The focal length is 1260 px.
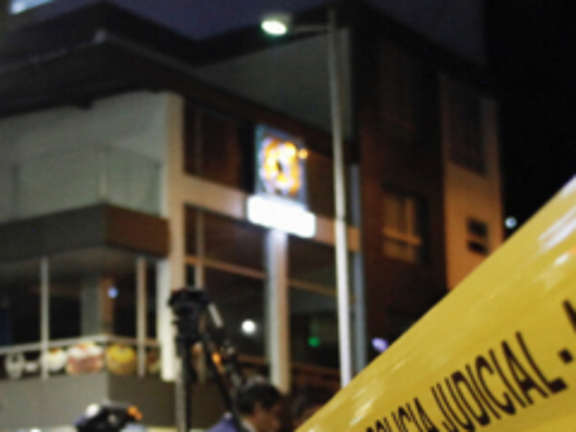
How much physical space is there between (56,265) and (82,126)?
3.73 metres

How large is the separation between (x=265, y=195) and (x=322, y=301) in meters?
4.08

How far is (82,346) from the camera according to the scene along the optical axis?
25082 mm

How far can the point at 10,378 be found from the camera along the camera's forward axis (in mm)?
26051

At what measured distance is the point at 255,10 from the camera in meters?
37.1

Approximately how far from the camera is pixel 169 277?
26268 mm

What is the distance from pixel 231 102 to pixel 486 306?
89.7ft

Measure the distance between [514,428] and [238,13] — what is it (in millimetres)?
36526

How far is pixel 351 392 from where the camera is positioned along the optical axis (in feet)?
7.89

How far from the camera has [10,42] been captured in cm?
3209

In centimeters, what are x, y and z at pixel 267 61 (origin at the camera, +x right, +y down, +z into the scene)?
(-55, -392, 3224)

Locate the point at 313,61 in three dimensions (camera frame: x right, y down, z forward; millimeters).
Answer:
(594, -3832, 31605)

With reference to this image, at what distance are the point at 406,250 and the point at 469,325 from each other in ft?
103

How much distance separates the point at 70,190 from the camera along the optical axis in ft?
88.9

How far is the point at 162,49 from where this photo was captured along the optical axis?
32207 millimetres

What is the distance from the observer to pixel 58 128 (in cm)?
2854

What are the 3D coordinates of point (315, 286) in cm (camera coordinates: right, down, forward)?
(65, 174, 3086)

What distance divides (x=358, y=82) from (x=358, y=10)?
5.97 ft
